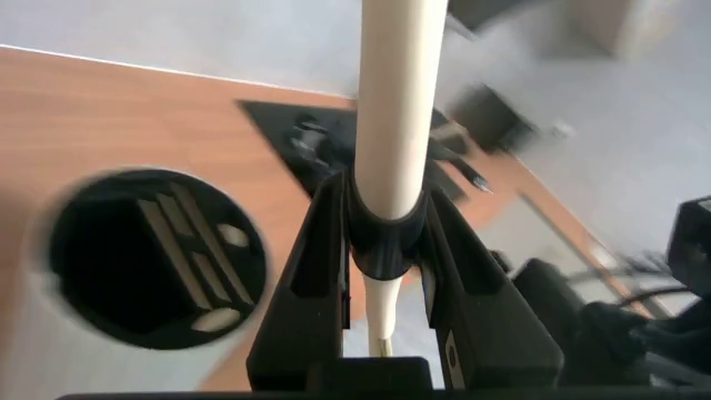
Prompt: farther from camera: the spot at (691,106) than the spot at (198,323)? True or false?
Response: true

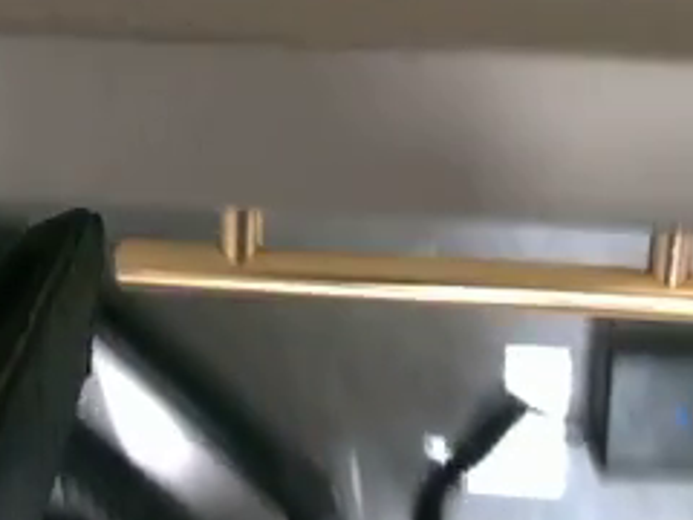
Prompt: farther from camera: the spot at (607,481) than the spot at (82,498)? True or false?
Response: true

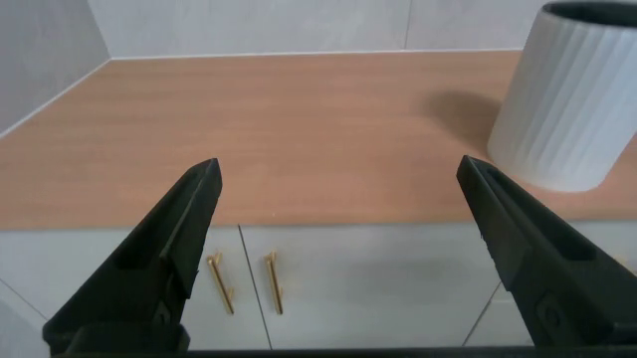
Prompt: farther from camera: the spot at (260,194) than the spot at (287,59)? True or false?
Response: false

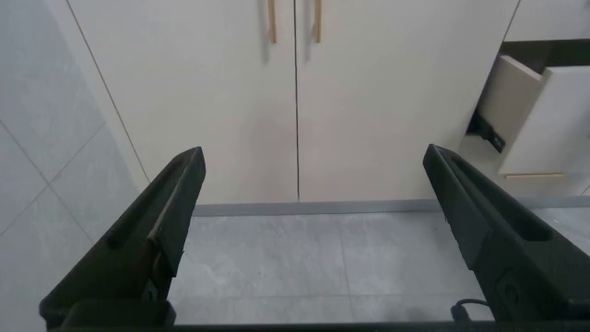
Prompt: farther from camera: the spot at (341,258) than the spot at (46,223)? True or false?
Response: true

